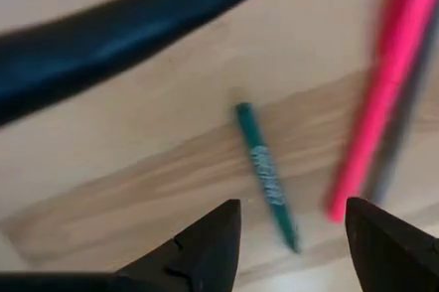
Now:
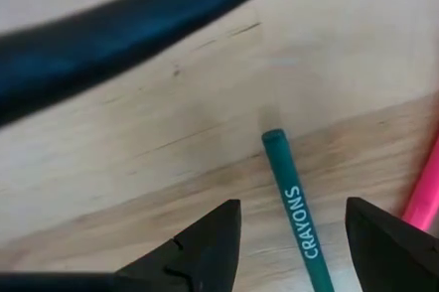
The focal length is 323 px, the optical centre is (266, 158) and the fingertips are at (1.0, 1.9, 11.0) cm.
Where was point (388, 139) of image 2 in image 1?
[330, 107]
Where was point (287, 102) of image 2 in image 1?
[252, 81]
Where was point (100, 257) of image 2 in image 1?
[105, 217]
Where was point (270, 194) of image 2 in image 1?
[241, 155]
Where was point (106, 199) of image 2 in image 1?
[109, 167]
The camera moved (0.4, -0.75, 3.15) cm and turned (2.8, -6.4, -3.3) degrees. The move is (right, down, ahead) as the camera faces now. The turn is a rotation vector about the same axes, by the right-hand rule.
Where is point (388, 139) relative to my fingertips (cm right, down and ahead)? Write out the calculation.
In image 1: (330, 107)
Lens distortion: small
Corrected for the turn = (330, 107) rotated by (-2.8, 6.4, 3.3) degrees = (370, 127)
Disparity in x = 370 - 388 = -18 px
Pixels from centre = 370 - 266 = 104 px
Depth = (focal length * move right - pixels from centre * move ahead) / disparity = (323 * 0.4 - 104 * 3.15) / (-18) = (129.2 - 327.6) / (-18) = -198.4 / (-18) = 11.0 cm
Right of the camera = (x - centre x) * depth / focal length = (388 - 266) * 11.0 / 323 = 4.2 cm
Down from the camera = (y - centre y) * depth / focal length = (139 - 158) * 11.0 / 323 = -0.6 cm
Offset = (right, down, depth) - fingertips = (4.2, -0.6, 11.0) - (1.0, 1.9, 11.0) = (3.2, -2.5, 0.0) cm
Between the fingers? no
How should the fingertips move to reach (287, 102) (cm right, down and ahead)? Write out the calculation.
In image 1: (252, 81)
Lens distortion: small
Corrected for the turn = (252, 81) rotated by (-2.8, 6.4, 3.3) degrees = (292, 98)
Disparity in x = 292 - 287 = 5 px, too small to triangulate
Estimated depth ~ 10.8 cm
Right of the camera = (x - centre x) * depth / focal length = (287 - 266) * 10.8 / 323 = 0.7 cm
Down from the camera = (y - centre y) * depth / focal length = (102 - 158) * 10.8 / 323 = -1.9 cm
Offset = (right, down, depth) - fingertips = (0.7, -1.9, 10.8) - (1.0, 1.9, 11.0) = (-0.3, -3.8, -0.2) cm
Between the fingers? no
